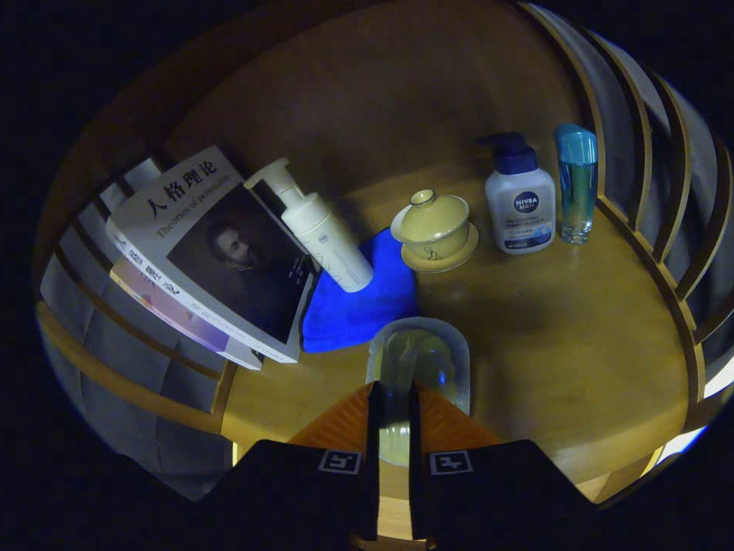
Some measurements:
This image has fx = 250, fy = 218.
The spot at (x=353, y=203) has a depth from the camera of 31.2 cm.
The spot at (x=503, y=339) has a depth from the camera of 18.1 cm.
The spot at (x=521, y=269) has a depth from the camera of 21.5 cm.
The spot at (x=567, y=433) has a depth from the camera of 9.7 cm.
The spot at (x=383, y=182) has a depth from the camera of 27.9 cm.
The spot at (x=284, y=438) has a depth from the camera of 20.6 cm.
